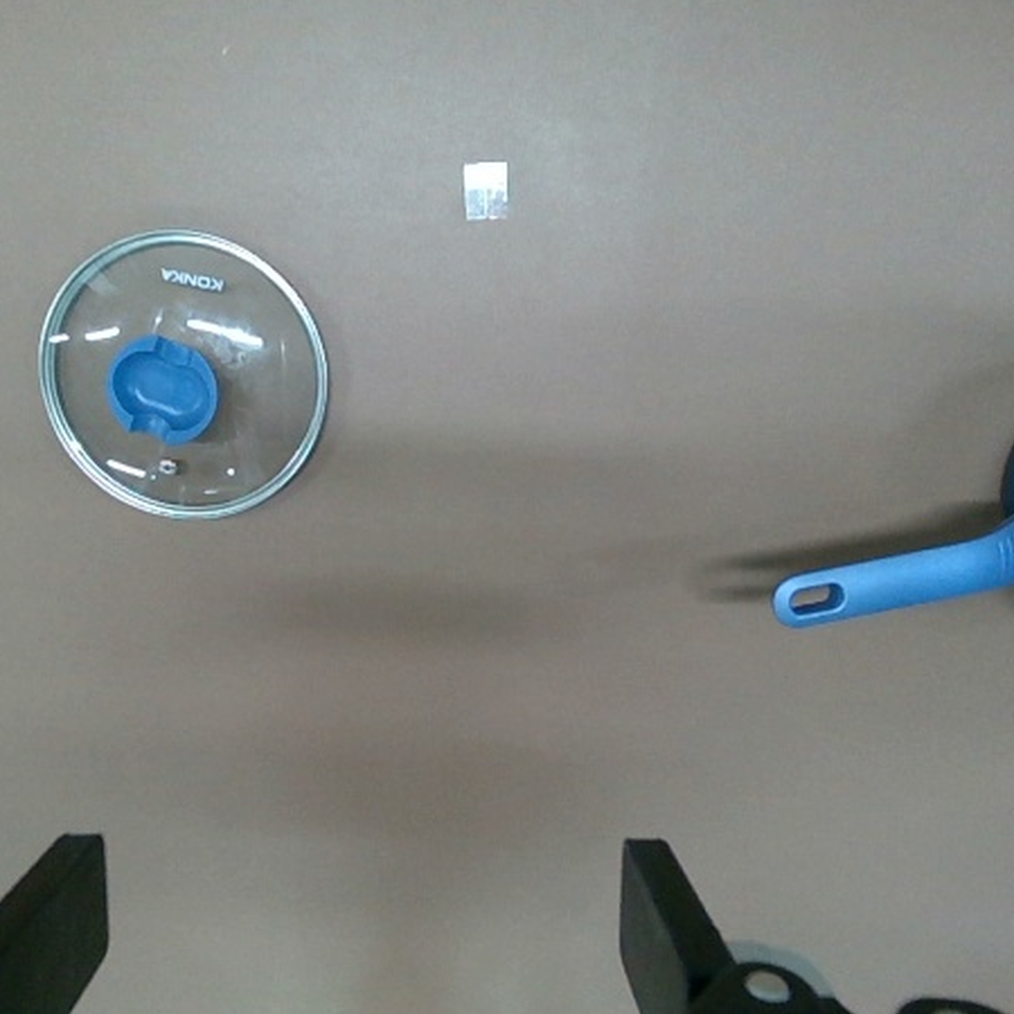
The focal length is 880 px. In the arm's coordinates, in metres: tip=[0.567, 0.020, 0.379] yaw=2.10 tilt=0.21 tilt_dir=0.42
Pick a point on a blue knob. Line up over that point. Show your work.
Blue knob: at (158, 379)
Spot straight below the gripper: (419, 438)
Gap right in the image ≈ -0.147 m
Gap up in the image ≈ 0.044 m
Image right, in the arm's axes = (cos(yaw), sin(yaw)) = (cos(2.10), sin(2.10)) = (-0.505, 0.863)
Image up, in the arm's axes = (-sin(yaw), cos(yaw)) = (-0.863, -0.505)
Move = gap right × image right + gap up × image up = -0.147 × (-0.505, 0.863) + 0.044 × (-0.863, -0.505) = (0.036, -0.149) m
New position = tip + move = (0.567, 0.020) + (0.036, -0.149) = (0.603, -0.129) m
Distance to move = √(0.036² + (-0.149)²) = 0.153 m
Lined up to begin with (within 0.02 m)? 0.153 ≥ 0.02, so no
